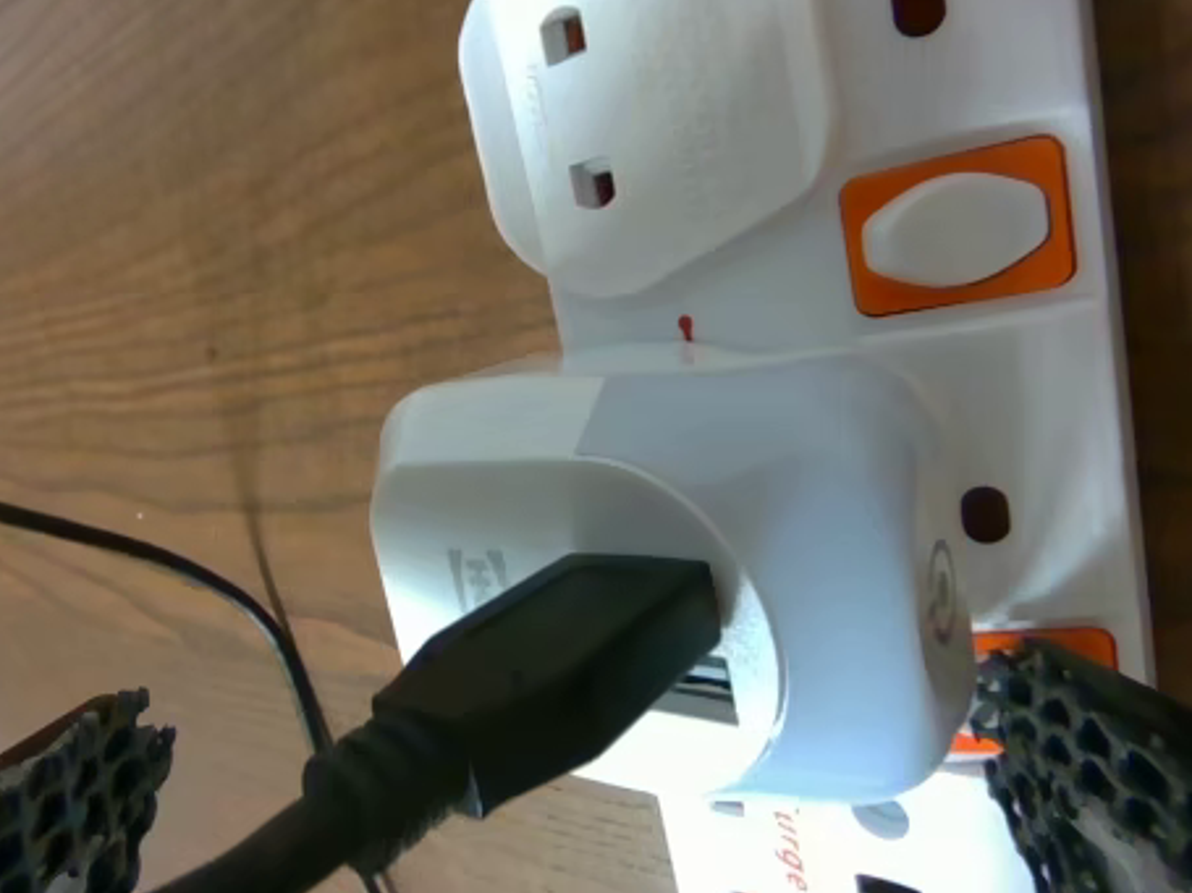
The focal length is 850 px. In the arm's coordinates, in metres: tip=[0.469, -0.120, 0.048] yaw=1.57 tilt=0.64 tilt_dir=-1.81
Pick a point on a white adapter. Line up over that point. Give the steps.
White adapter: at (789, 137)
Spot straight below the gripper: (755, 553)
Gap right in the picture ≈ 0.012 m
Gap up in the picture ≈ 0.064 m
Picture right, in the arm's axes = (cos(yaw), sin(yaw)) = (cos(1.57), sin(1.57)) = (0.001, 1.000)
Picture up, in the arm's axes = (-sin(yaw), cos(yaw)) = (-1.000, 0.001)
Move = gap right × picture right + gap up × picture up = 0.012 × (0.001, 1.000) + 0.064 × (-1.000, 0.001) = (-0.064, 0.012) m
Target = tip + move = (0.469, -0.120) + (-0.064, 0.012) = (0.405, -0.108) m
Distance to move = √((-0.064)² + 0.012²) = 0.065 m
Lined up before moving (within 0.02 m)? 0.065 ≥ 0.02, so no
